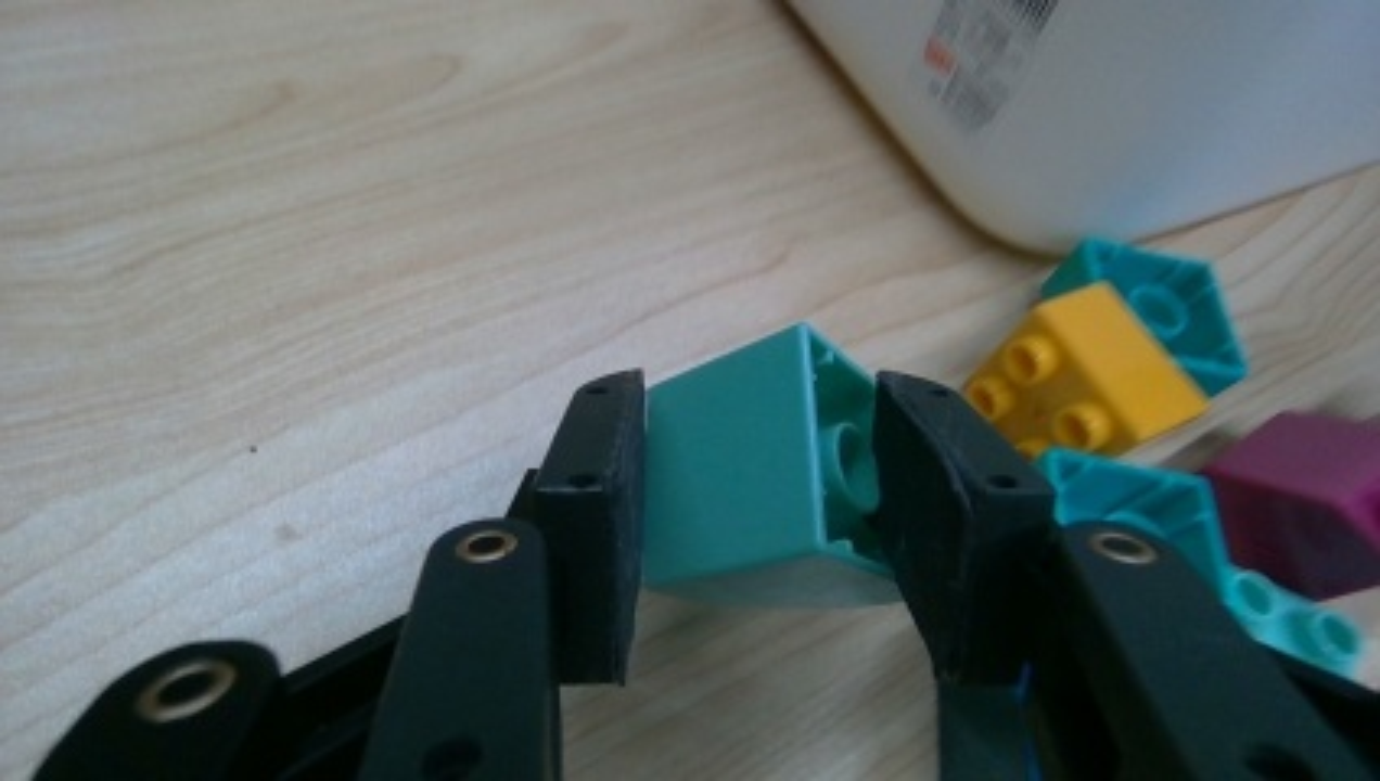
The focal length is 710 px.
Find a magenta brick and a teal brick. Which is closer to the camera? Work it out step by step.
Magenta brick: at (1303, 496), depth ≈ 13.2 cm
Teal brick: at (733, 473), depth ≈ 9.2 cm
Comparison: 9.2 < 13.2
Closer: teal brick
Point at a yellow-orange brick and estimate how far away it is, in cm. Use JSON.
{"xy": [1082, 369], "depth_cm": 13.1}
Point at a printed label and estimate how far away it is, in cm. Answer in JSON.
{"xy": [984, 56], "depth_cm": 15.1}
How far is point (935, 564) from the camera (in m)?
0.079
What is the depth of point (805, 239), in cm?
17.8
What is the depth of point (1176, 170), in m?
0.151
